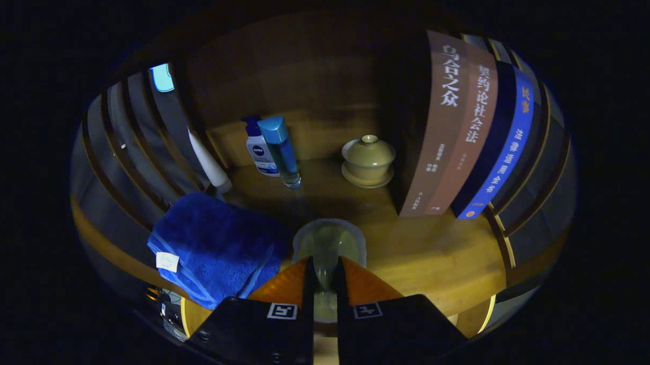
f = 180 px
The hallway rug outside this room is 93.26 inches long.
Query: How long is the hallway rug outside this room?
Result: The hallway rug is 93.26 inches long.
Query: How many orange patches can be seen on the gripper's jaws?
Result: There are two, one on each jaw.
Query: How far off is the lidded cup at (368, 159) from whoever took this picture? Use centimeters. Format: JSON
Result: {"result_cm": 23.4}
Query: what depth is the folded blue towel at (215, 248) at
Use centimeters. Format: JSON
Result: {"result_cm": 15.4}
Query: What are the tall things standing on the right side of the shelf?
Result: They are books with Chinese writing on their spines.
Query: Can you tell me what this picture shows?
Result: A wrist or gripper camera looks into a wooden shelf area holding books, toiletries, a small lidded cup and blue cloth, with the gripper's jaws around a translucent cup-like object at the bottom.
